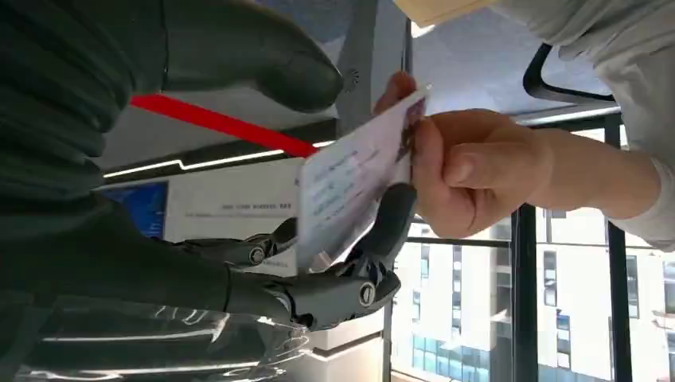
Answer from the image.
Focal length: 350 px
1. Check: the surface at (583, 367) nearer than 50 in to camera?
no
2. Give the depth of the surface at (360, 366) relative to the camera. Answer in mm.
approx. 3493 mm
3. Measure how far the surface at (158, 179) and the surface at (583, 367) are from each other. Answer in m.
approx. 5.719 m
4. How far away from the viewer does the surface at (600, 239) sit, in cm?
approx. 270.5 cm
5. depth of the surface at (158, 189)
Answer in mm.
approx. 5269 mm
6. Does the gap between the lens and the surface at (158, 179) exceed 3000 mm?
yes
